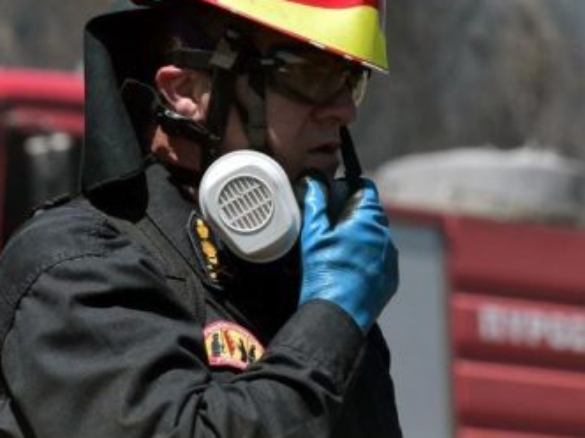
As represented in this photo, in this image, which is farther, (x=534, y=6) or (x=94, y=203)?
(x=534, y=6)

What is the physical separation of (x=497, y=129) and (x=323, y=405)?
37.1m

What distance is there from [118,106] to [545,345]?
16394 mm

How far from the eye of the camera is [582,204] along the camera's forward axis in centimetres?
2416

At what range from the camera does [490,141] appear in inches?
1641

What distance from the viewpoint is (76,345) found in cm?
547

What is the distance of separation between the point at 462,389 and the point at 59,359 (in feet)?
53.4

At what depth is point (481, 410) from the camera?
21805 millimetres

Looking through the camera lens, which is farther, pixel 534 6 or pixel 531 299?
pixel 534 6

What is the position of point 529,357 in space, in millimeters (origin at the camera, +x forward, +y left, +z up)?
(22230, -1010, -594)

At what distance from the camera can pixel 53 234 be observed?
18.6 feet

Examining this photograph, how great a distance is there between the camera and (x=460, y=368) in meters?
21.8

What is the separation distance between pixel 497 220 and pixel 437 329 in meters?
0.83

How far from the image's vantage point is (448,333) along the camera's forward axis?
21.6 m

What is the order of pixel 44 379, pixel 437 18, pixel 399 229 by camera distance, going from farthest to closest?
pixel 437 18 → pixel 399 229 → pixel 44 379

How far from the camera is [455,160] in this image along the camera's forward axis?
927 inches

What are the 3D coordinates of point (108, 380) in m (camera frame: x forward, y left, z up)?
(5.41, 0.19, -0.17)

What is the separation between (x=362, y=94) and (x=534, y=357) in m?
16.1

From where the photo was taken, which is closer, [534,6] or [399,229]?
[399,229]

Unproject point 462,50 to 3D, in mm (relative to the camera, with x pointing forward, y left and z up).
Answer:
(42497, -1386, 1378)

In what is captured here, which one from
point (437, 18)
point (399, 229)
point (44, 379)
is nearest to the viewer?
point (44, 379)

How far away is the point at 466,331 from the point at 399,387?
0.58 meters

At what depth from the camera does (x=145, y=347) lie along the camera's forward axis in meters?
5.45
